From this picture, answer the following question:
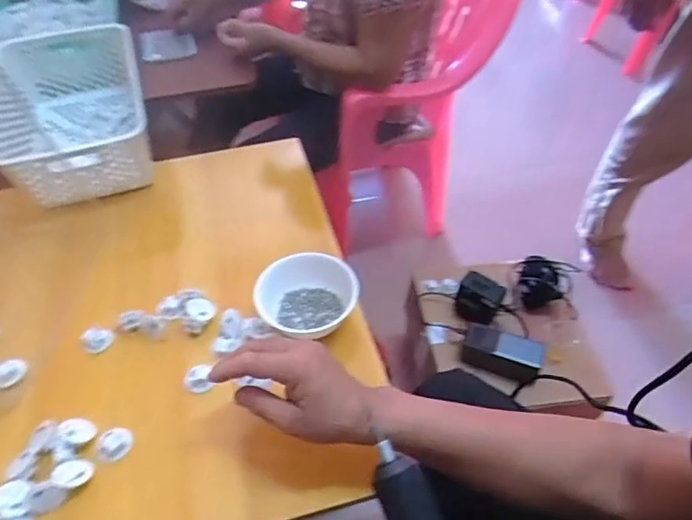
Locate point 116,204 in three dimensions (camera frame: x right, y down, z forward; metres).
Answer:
(-0.350, -0.085, 0.780)

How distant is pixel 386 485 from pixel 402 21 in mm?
824

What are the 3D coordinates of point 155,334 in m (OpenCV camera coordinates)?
(-0.220, 0.085, 0.590)

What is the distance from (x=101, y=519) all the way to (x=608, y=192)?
1.108 meters

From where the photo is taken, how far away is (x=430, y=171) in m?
1.365

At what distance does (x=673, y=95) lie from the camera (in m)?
0.950

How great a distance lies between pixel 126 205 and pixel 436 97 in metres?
0.617

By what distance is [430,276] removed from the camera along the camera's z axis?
983 mm

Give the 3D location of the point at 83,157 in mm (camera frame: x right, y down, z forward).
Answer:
(-359, -140, 699)

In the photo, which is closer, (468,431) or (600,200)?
(468,431)

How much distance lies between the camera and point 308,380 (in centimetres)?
43.2

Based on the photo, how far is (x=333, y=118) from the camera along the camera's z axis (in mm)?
1169

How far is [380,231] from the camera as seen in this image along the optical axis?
156.0cm

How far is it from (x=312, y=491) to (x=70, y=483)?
0.737 ft

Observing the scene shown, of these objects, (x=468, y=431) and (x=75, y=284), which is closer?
(x=468, y=431)

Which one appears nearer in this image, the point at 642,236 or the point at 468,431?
the point at 468,431

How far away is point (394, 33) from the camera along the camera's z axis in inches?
37.29

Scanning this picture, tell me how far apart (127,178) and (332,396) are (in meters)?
0.511

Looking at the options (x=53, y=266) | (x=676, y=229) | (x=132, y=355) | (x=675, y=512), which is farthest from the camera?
(x=676, y=229)

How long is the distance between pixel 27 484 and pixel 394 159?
973 mm

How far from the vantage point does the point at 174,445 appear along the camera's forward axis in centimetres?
52.5

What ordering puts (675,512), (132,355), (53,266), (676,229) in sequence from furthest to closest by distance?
(676,229)
(53,266)
(132,355)
(675,512)

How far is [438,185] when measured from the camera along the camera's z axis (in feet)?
4.735
